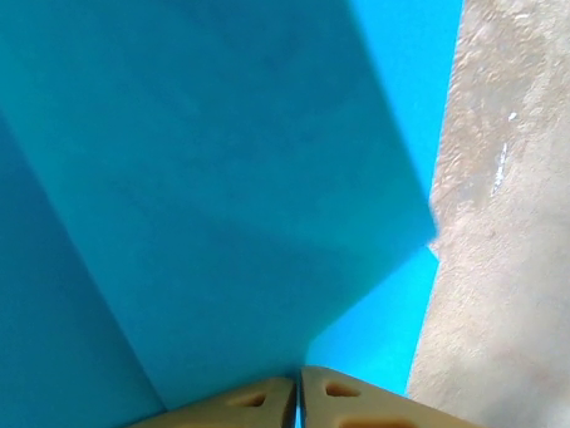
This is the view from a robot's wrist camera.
Guess how far the mottled beige table seen at [565, 226] is from the lens.
around 14.7 centimetres

Compare the depth of the spot at pixel [394, 162] and the paper plane seen at [201, 138]; which is closer to the camera?
the paper plane seen at [201, 138]

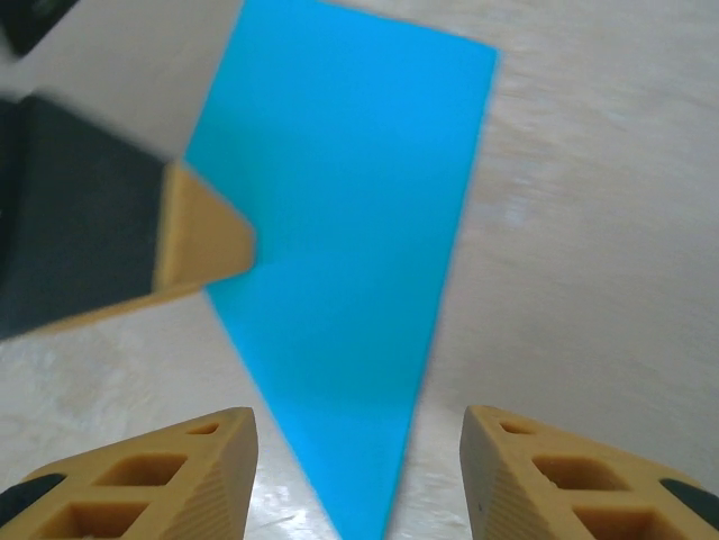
Guess how far the paper plane seen at [348, 248] is from the lens.
around 17.4 centimetres

Compare the depth of the spot at pixel [90, 189] and the spot at pixel [588, 64]; which is closer to the camera?
the spot at pixel [90, 189]

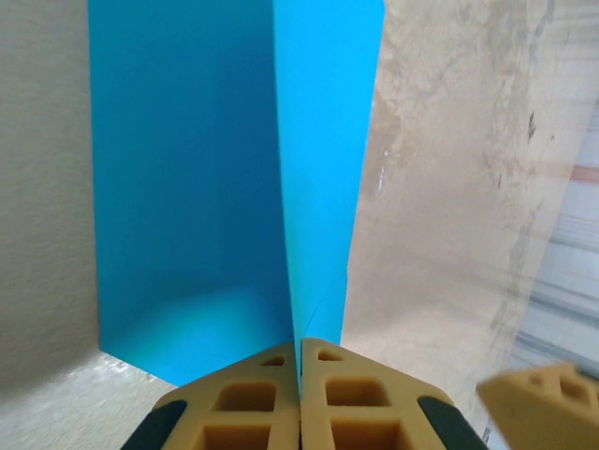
Guess how far the paper plane seen at [226, 187] is from the lens.
around 9.8 centimetres

Compare the depth of the spot at pixel [403, 340] and the spot at pixel [201, 318]; which is closer to the camera?
the spot at pixel [201, 318]

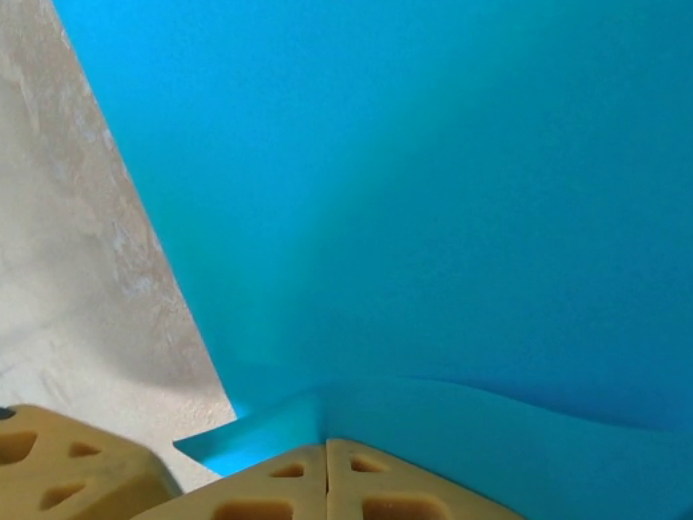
Guess how far the spot at pixel [92, 43] is from the lens.
around 9.2 centimetres

Compare the depth of the spot at pixel [7, 373] and the sheet seen at [438, 188]; which is closer to the camera?
the sheet seen at [438, 188]

